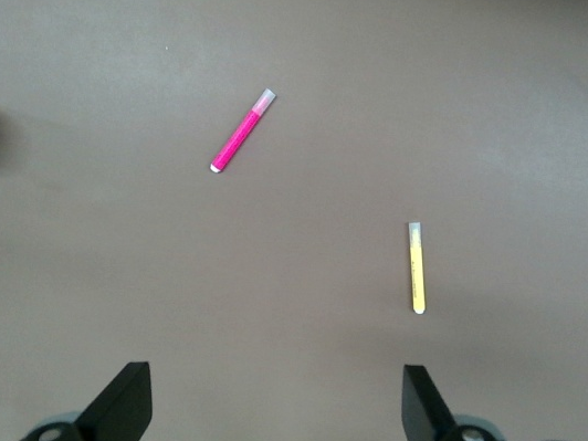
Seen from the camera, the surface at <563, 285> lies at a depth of 60.5 centimetres.
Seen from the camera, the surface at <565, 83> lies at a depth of 56.5 centimetres.
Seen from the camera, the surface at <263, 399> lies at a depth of 64.4 centimetres.
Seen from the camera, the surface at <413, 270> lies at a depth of 60.5 centimetres.
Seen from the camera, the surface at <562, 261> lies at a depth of 60.0 centimetres.
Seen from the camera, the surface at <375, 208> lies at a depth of 59.9 centimetres.
